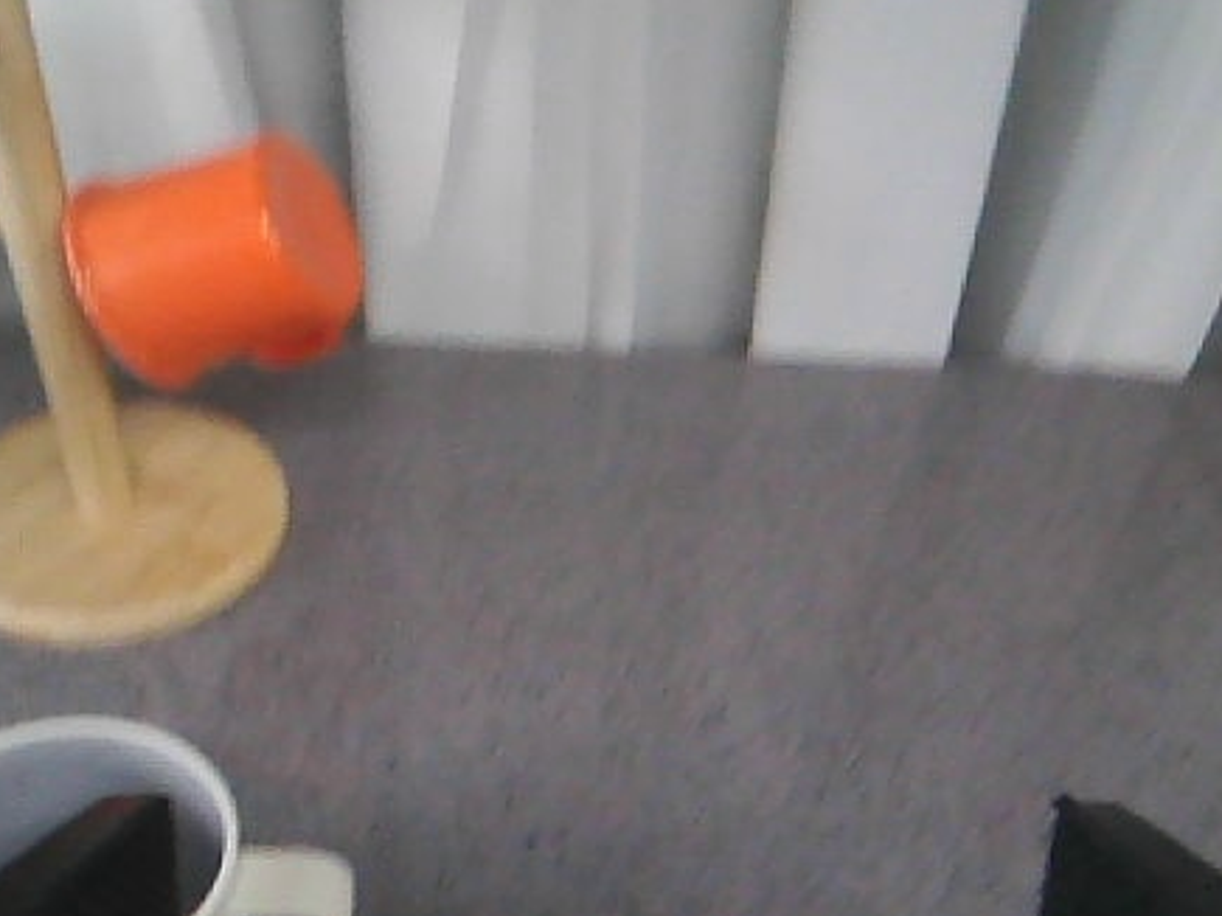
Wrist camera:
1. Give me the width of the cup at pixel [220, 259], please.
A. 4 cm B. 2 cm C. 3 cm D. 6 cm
D
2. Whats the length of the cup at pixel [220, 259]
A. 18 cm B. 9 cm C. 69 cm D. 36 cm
B
